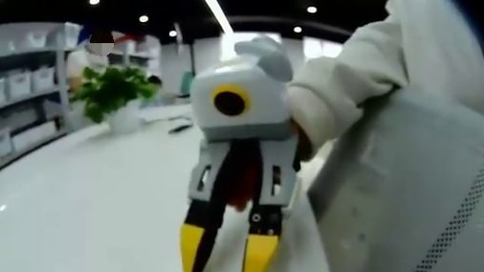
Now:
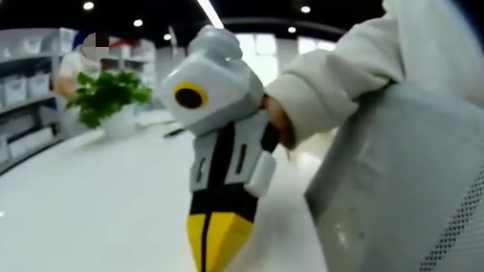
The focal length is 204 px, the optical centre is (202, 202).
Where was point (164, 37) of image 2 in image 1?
[169, 34]
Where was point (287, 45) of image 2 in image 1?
[292, 45]
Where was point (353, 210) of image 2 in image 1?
[354, 209]
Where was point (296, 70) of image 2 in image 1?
moved
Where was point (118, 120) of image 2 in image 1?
[123, 115]
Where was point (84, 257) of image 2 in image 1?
[91, 248]
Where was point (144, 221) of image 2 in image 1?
[151, 214]
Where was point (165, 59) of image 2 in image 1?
[169, 56]
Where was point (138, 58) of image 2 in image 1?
[143, 54]
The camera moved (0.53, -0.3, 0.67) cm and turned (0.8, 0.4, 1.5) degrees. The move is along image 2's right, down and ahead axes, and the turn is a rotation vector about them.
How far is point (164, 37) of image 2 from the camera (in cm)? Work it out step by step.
In image 1: (169, 34)
Lens distortion: too large to triangulate
Estimated depth: about 381.7 cm
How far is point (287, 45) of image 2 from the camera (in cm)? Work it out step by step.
In image 1: (292, 45)
Lens distortion: too large to triangulate
Estimated depth: about 366.9 cm
